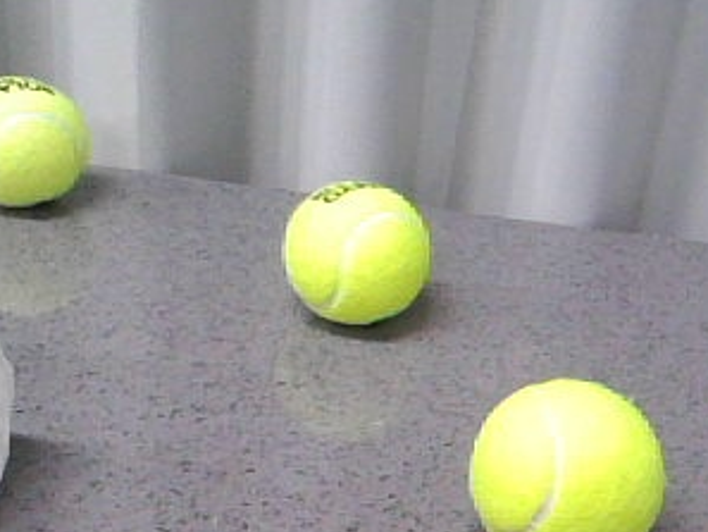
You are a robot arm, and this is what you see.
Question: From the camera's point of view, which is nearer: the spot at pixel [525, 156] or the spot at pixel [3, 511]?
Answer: The spot at pixel [3, 511], it seems.

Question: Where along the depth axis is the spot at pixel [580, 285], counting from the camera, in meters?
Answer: The camera is 0.614m from the spot at pixel [580, 285].

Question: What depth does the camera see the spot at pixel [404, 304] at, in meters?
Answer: I'd estimate 0.540m.

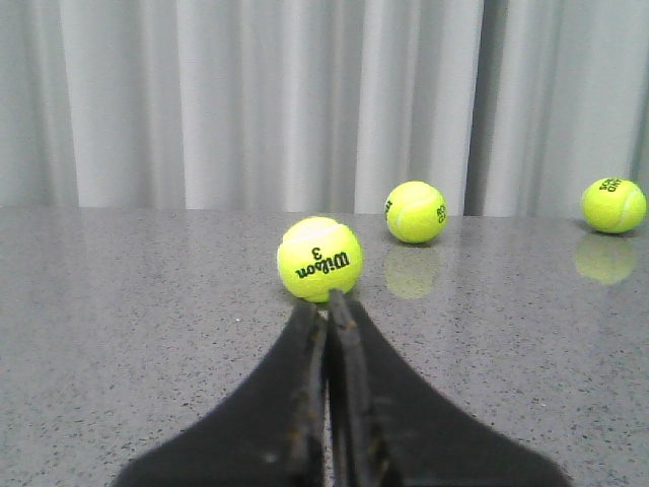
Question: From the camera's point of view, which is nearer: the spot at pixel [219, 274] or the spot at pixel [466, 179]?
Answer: The spot at pixel [219, 274], it seems.

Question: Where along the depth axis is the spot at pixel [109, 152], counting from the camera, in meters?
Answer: The camera is 0.676m from the spot at pixel [109, 152].

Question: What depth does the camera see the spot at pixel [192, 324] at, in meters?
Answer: I'd estimate 0.364m.

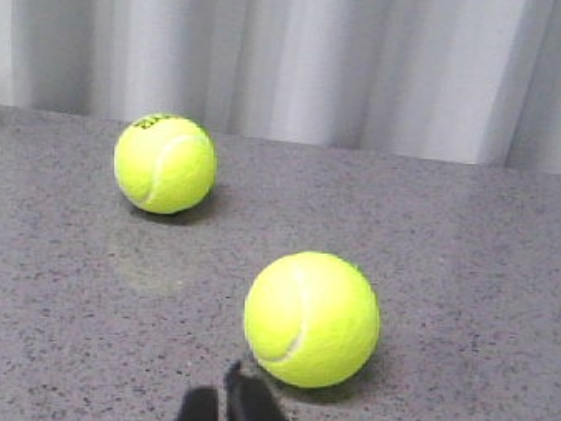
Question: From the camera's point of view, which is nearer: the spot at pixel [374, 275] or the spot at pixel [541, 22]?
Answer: The spot at pixel [374, 275], it seems.

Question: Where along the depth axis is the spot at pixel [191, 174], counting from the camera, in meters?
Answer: The camera is 0.522m from the spot at pixel [191, 174].

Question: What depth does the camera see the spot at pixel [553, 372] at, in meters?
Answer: I'd estimate 0.457m.

